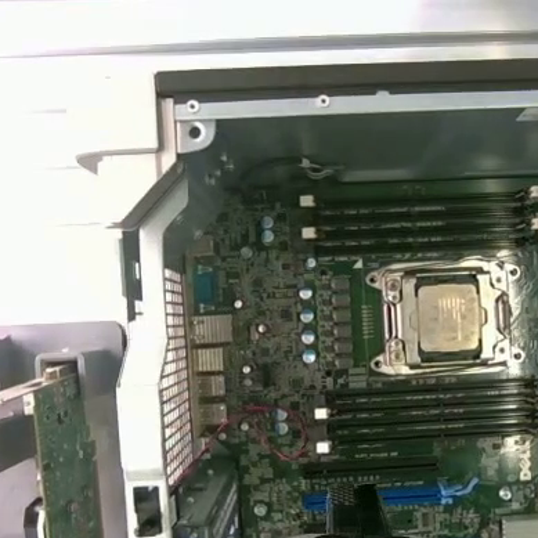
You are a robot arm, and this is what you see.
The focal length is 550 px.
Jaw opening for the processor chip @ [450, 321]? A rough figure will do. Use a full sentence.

A gripper closing on the processor chip @ [450, 321] needs an opening of about 0.04 m.

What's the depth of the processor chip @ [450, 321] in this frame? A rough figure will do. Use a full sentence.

Along the camera's viewing axis, the processor chip @ [450, 321] is 0.36 m out.

